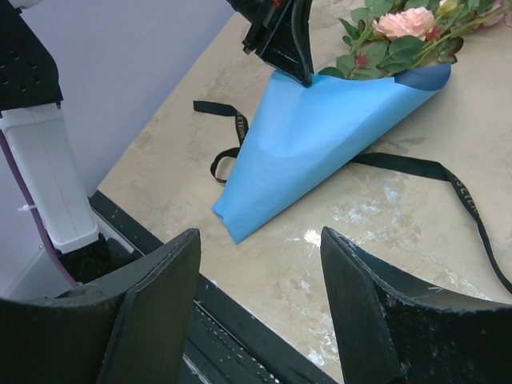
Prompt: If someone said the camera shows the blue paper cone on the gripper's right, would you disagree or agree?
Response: Agree.

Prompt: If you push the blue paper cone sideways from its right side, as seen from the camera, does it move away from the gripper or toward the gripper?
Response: Toward the gripper.

